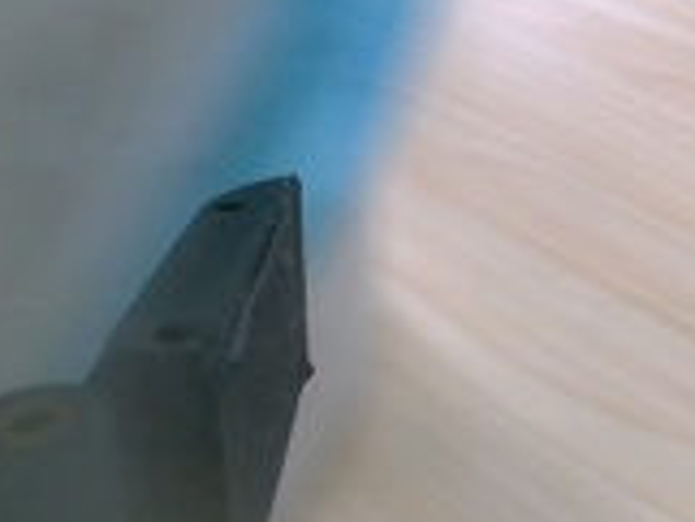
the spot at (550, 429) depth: 24.1 cm
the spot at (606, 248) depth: 27.3 cm
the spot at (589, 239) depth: 27.6 cm
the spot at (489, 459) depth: 23.7 cm
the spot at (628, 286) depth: 26.5 cm
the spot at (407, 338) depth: 26.1 cm
